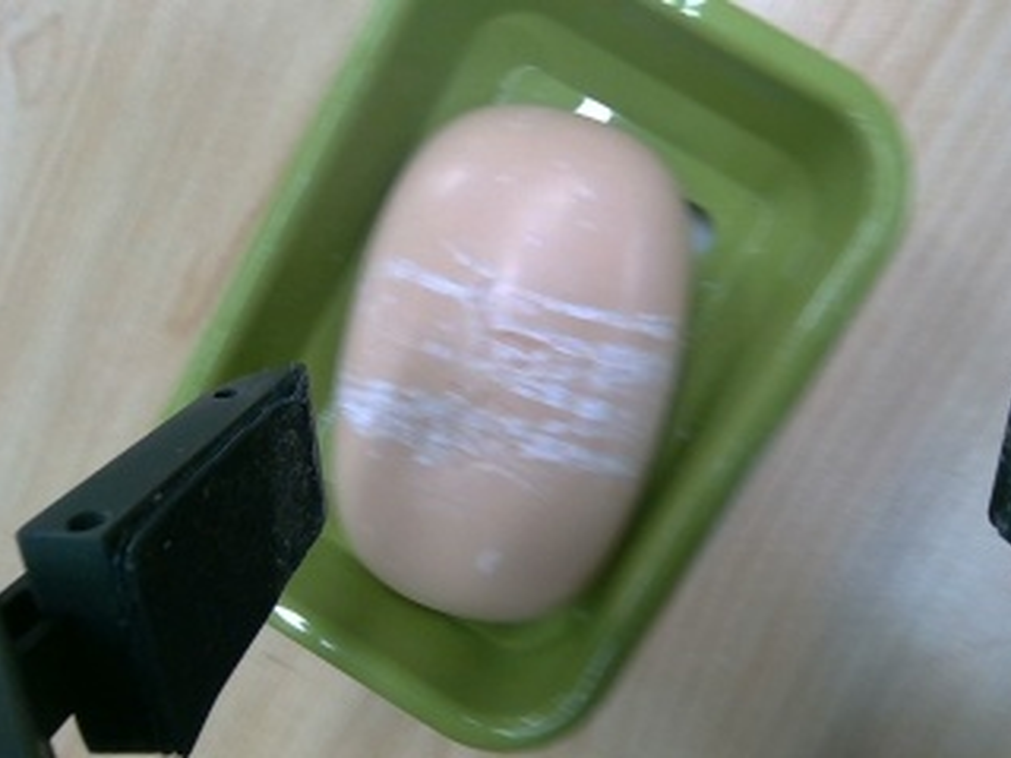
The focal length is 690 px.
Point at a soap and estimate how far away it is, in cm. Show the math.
Pixel: (507, 367)
Edges: (449, 610), (568, 115)
Span in the image = sqrt((568 - 449)^2 + (610 - 115)^2) = 509 px
Actual span: about 8.8 cm
Distance = focal length * actual span / span in the image = 690 * 8.8 / 509 = 11.9 cm
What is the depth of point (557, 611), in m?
0.134
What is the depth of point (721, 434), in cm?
11.5
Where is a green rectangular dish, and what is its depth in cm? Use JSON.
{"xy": [769, 127], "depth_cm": 11.9}
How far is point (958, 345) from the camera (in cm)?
13.7
